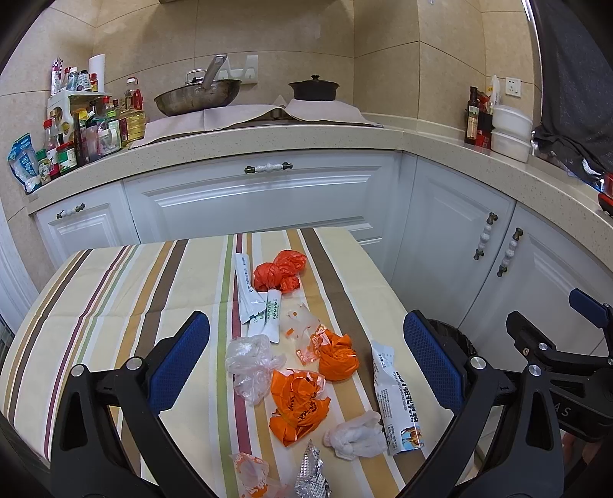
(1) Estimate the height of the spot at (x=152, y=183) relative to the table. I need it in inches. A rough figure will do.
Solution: 5 inches
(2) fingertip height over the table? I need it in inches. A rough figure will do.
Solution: 6 inches
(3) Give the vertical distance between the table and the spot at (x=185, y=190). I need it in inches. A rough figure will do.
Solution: 3 inches
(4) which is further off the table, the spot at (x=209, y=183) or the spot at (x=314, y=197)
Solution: the spot at (x=209, y=183)
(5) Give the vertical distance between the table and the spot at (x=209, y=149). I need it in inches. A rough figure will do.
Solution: 7 inches
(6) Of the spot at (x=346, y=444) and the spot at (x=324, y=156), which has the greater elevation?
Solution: the spot at (x=324, y=156)
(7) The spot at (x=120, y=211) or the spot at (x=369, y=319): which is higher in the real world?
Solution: the spot at (x=120, y=211)
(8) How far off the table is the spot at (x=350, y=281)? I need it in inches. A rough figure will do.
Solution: 0 inches
